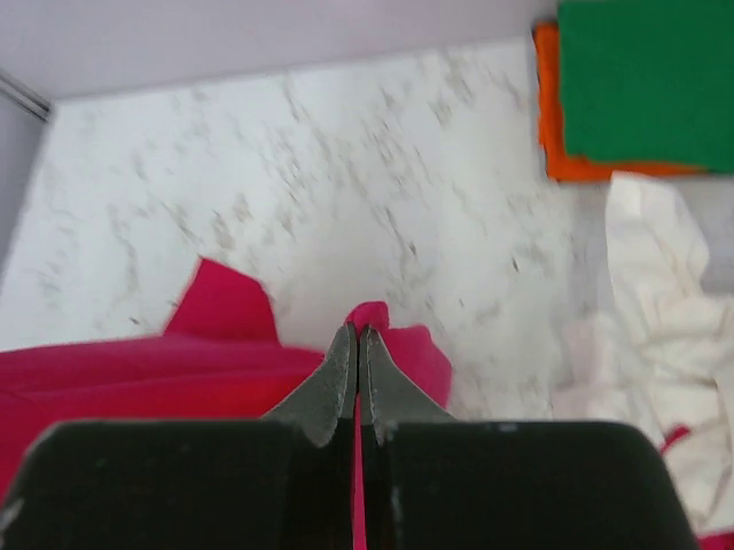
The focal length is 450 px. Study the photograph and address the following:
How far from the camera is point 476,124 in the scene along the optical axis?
2.031 feet

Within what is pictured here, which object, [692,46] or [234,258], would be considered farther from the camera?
[234,258]

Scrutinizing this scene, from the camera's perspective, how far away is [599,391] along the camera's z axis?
39.3 cm

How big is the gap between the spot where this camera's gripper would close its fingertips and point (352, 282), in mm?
445

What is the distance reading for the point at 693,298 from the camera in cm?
41.3

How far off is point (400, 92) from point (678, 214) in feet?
1.36

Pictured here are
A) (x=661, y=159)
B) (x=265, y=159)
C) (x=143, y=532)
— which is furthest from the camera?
(x=265, y=159)

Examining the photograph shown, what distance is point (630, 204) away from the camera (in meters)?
0.41

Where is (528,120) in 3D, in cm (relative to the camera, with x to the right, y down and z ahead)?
(22.0, -21.0, 60.2)

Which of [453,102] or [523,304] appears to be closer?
[523,304]

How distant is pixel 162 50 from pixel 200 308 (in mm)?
424

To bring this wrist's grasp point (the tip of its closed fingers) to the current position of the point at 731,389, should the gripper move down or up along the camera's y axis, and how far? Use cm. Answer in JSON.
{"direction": "down", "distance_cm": 7.6}

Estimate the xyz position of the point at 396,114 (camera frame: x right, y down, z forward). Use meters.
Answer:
(0.046, -0.238, 0.657)

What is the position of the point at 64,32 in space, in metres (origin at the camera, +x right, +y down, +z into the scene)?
(-0.464, -0.377, 0.686)

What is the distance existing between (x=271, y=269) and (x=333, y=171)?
16.9 cm

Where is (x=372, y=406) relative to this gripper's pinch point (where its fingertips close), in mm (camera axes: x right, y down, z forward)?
(3, 4, -64)

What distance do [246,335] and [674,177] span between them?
1.847 ft

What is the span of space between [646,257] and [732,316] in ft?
0.33

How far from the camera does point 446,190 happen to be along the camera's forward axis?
0.60m

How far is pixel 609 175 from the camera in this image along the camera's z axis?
1.665 ft

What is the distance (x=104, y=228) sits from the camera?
0.73 metres

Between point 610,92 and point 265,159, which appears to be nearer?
point 610,92

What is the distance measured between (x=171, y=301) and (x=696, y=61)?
0.72 m

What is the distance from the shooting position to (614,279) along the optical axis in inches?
16.34

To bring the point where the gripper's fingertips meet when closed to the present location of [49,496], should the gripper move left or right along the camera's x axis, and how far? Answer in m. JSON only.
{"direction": "left", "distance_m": 0.020}

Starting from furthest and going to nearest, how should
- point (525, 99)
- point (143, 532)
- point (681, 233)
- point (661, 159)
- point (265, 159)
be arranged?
point (265, 159) > point (525, 99) > point (661, 159) > point (681, 233) > point (143, 532)

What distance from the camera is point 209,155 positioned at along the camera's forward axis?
721 millimetres
